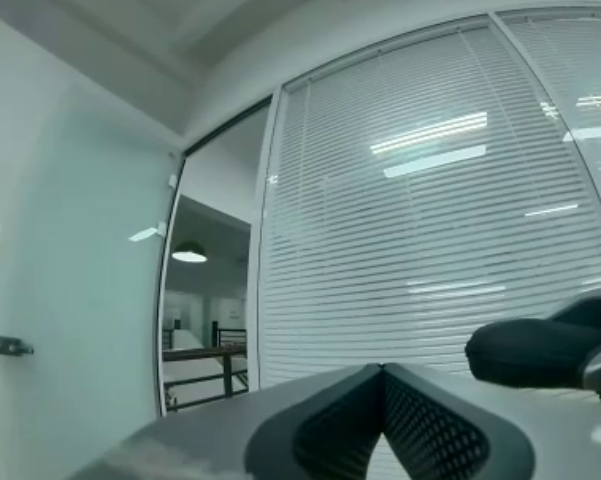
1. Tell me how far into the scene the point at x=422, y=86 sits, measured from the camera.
About 0.71 metres
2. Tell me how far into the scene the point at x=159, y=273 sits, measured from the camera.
About 1.48 metres
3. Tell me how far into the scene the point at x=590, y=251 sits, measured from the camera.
About 0.31 metres
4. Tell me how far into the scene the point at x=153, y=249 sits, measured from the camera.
About 1.47 metres
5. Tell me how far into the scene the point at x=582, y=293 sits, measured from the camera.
About 0.31 metres
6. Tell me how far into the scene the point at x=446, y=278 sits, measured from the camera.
About 0.53 metres
